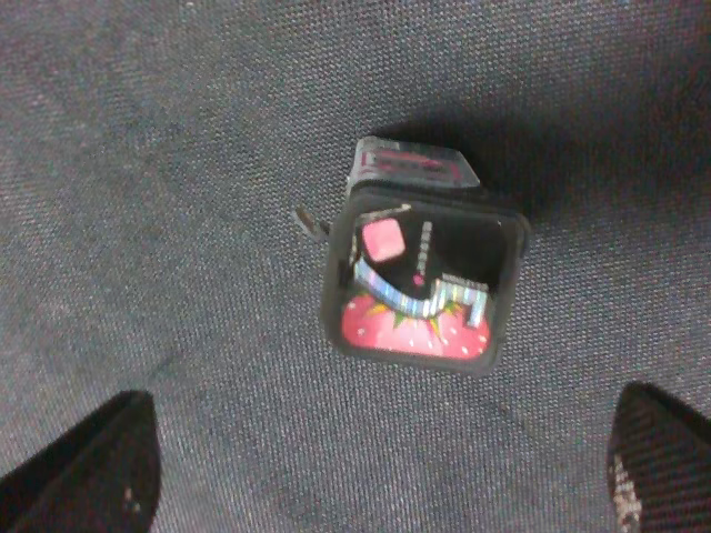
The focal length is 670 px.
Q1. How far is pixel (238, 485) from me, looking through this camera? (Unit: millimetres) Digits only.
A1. 260

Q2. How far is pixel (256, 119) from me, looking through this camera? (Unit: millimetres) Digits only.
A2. 218

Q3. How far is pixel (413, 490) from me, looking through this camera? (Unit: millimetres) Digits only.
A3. 261

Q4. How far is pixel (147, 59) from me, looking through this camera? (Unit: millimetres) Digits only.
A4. 213

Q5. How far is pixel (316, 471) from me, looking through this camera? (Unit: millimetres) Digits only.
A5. 259

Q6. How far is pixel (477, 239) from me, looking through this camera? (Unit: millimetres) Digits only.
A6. 149

